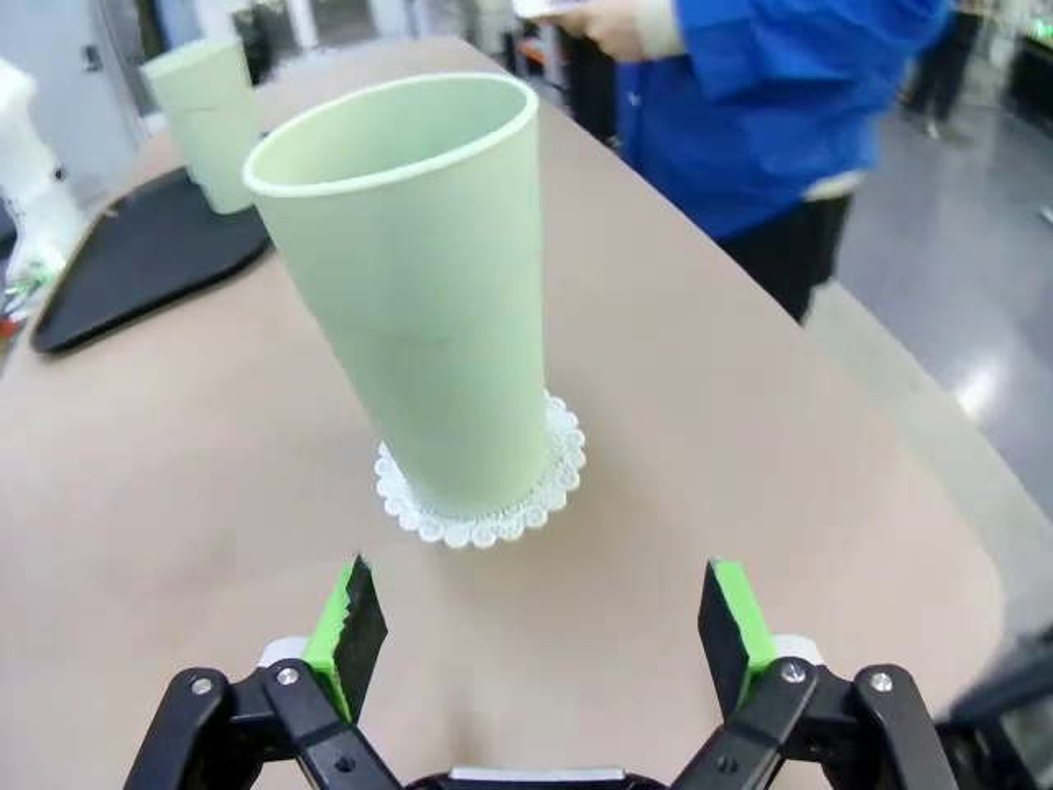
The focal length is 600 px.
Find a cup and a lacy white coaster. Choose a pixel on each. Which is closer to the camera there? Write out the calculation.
Cup: at (397, 193), depth ≈ 12.7 cm
Lacy white coaster: at (505, 525), depth ≈ 24.7 cm
Comparison: 12.7 < 24.7
Answer: cup
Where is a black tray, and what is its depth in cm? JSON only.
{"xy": [158, 246], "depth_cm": 47.3}
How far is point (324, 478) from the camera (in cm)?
27.4
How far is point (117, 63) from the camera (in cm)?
279.0
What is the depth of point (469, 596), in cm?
22.7
